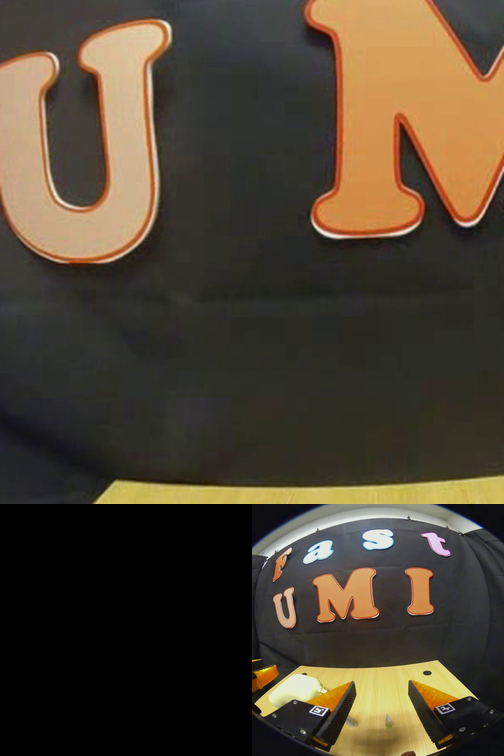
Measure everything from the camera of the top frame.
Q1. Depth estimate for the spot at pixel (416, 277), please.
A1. 57.7 centimeters

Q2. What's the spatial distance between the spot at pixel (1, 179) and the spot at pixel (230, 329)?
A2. 37.9 centimeters

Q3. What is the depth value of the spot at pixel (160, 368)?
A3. 67.9 centimeters

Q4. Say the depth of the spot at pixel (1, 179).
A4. 66.2 centimeters

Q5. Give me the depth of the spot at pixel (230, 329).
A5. 64.5 centimeters

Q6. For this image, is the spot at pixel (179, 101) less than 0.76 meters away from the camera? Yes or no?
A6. yes

